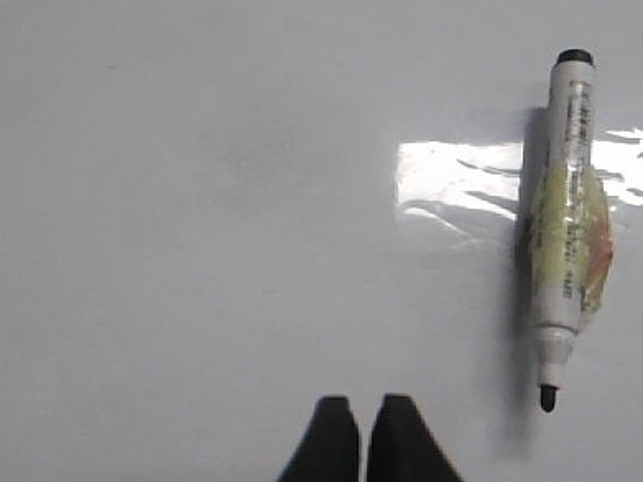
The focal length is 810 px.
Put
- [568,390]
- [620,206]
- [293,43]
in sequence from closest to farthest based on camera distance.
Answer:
1. [568,390]
2. [620,206]
3. [293,43]

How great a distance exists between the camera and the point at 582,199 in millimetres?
267

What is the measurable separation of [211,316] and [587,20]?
7.38 inches

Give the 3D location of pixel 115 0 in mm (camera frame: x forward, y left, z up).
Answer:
(323, 81, 94)

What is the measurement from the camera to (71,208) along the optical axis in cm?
29.1

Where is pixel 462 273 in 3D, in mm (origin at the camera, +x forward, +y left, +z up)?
(281, -50, -12)

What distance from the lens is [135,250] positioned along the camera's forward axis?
0.285 m

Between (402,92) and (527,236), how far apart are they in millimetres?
73

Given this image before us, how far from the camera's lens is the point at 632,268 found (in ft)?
0.921

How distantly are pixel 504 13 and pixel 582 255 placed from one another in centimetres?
11.3

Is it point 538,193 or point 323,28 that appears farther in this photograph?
point 323,28

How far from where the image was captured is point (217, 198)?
11.51 inches

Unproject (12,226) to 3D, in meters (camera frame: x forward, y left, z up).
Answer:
(0.289, 0.107, 0.005)

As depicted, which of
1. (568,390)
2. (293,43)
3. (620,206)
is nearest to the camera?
(568,390)

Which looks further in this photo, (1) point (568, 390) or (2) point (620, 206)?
(2) point (620, 206)

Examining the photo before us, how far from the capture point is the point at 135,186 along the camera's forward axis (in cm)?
29.4

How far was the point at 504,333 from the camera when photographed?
0.273 meters

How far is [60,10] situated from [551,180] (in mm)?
199

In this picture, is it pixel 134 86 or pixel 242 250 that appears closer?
pixel 242 250

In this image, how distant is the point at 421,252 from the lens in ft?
0.933

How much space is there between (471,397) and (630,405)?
0.052 meters

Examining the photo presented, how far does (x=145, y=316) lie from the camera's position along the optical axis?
0.276 m

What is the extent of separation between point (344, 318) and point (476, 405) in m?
0.052
